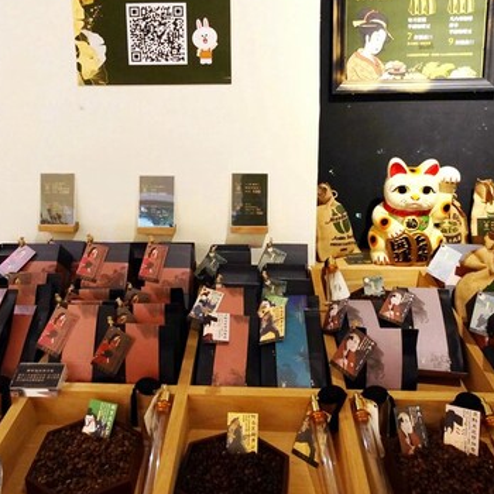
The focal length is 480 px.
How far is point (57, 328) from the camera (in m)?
0.95
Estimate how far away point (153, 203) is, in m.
1.32
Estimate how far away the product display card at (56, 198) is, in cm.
135.2
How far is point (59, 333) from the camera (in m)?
0.95
